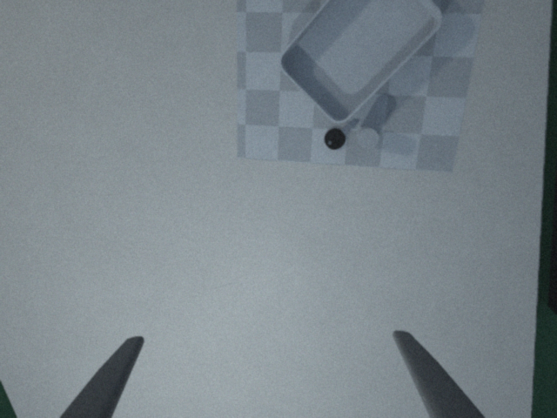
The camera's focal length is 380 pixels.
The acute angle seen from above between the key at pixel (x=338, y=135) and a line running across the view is 59°.
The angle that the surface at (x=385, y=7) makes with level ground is 0°.
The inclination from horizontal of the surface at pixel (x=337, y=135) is 0°.
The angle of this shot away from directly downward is 21°.
